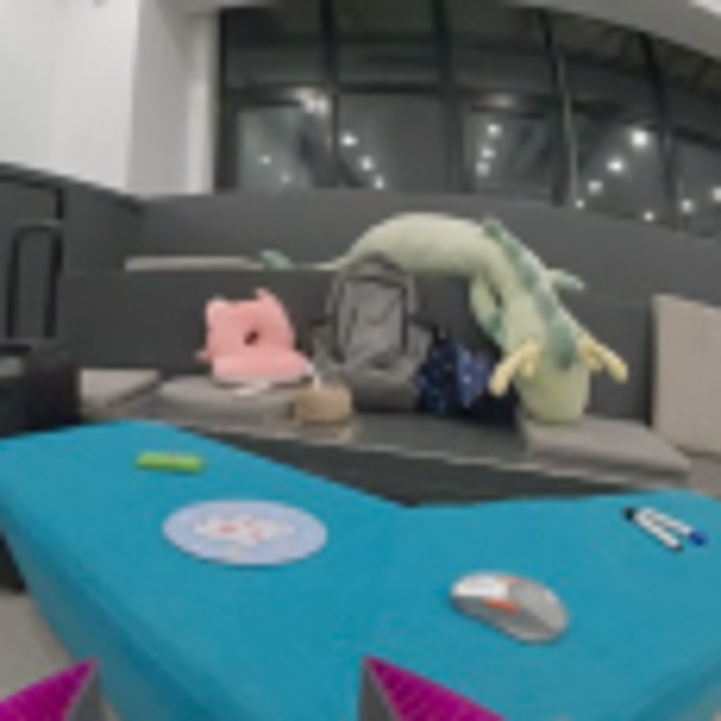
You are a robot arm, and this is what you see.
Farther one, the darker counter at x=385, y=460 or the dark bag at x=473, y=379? The dark bag is the farther one.
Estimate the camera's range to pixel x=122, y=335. I'd estimate 184.8 cm.
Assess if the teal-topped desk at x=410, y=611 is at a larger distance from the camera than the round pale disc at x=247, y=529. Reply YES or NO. NO
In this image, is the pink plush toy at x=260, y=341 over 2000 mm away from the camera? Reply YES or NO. NO
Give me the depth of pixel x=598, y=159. Estimated at 295.0 cm.
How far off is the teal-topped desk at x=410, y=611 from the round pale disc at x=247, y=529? The distance is about 24.9 cm.
